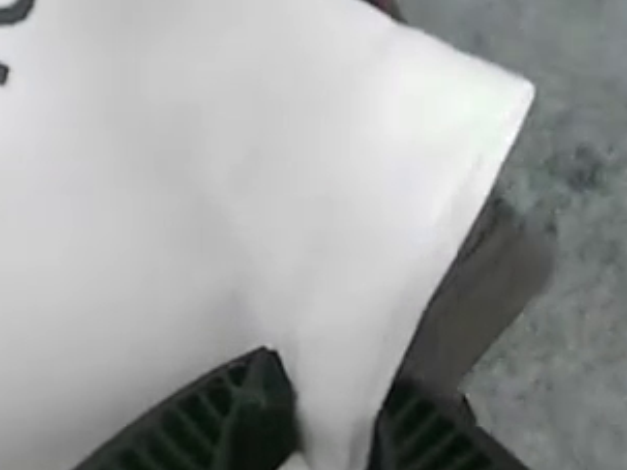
Question: How do point 58,83 and point 603,131 compare, which is closer to the camera?
A) point 603,131 B) point 58,83
Answer: B)

Question: How do point 11,421 and point 603,59 compare, which is closer to the camera?
A) point 11,421 B) point 603,59
Answer: A)

Question: Please report the distance between the lens and point 613,367.
A) 9.2 inches B) 4.6 inches C) 18.6 inches
Answer: A)

Question: What's the camera depth reading for point 516,332?
A) 6.3 inches B) 9.1 inches
Answer: B)

Question: What's the spatial distance between point 603,131 and point 11,421?
A) 6.8 inches B) 3.7 inches
Answer: A)

Question: Estimate how far from the lens point 623,375 is.
A) 30.6 inches B) 16.8 inches C) 5.1 inches D) 9.2 inches
Answer: D)

